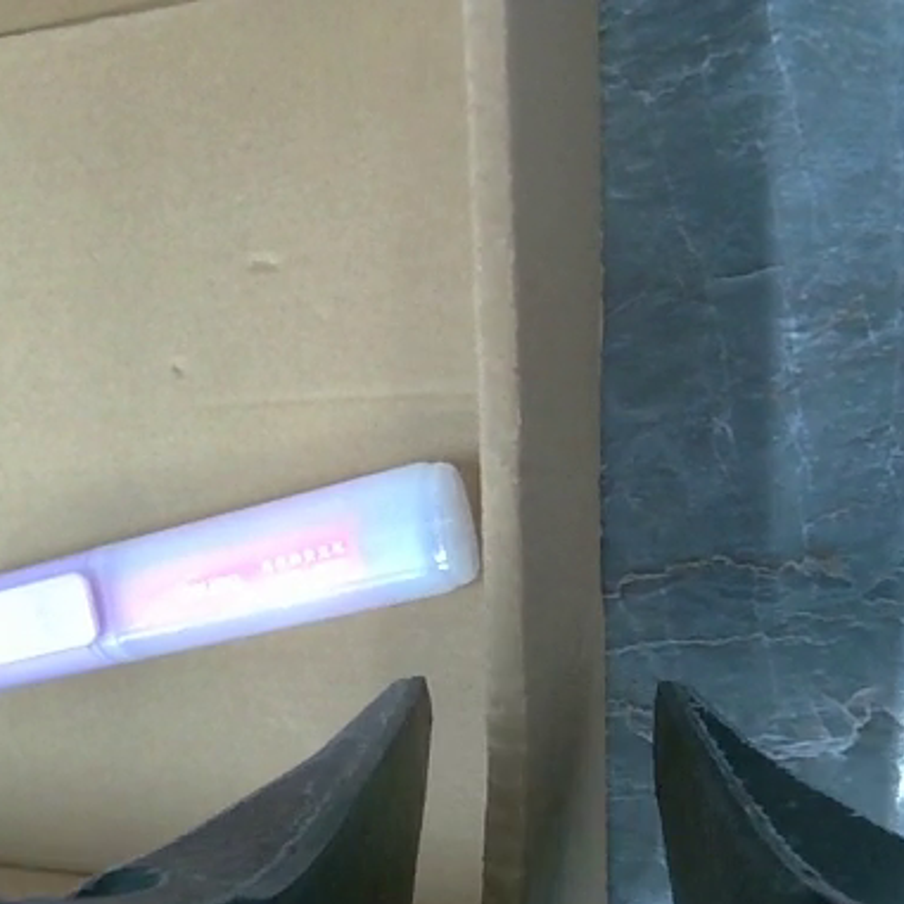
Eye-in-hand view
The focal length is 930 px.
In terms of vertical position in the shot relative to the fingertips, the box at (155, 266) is further up.
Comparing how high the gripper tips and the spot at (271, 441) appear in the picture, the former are lower.
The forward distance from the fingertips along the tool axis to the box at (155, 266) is 87 millimeters.
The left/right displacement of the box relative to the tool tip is 78 millimeters to the left.
